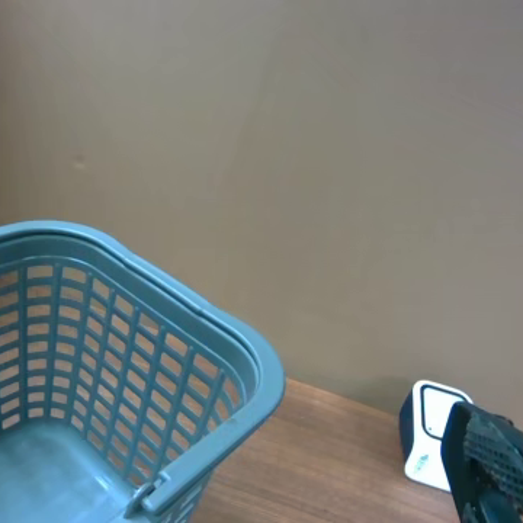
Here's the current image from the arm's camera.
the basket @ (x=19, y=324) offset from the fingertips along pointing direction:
13.2 inches
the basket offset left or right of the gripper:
left by 7.7 inches
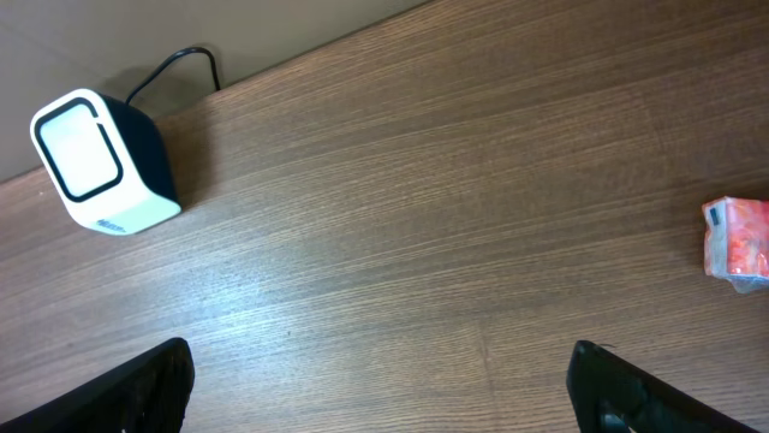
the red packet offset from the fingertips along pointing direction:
6.2 inches
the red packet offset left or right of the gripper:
right by 9.1 inches
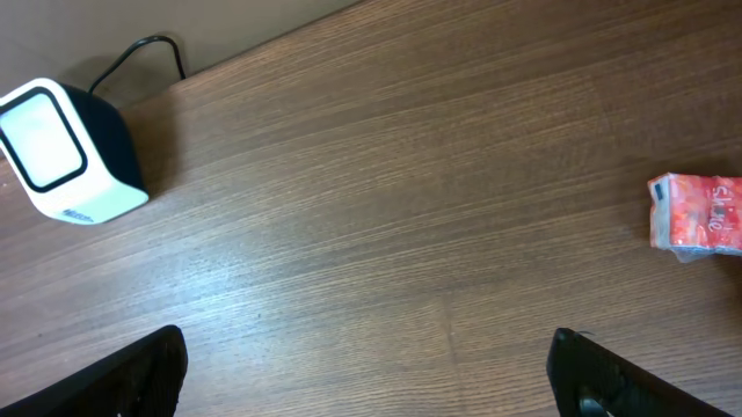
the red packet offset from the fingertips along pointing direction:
6.0 inches
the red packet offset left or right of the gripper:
right by 8.8 inches
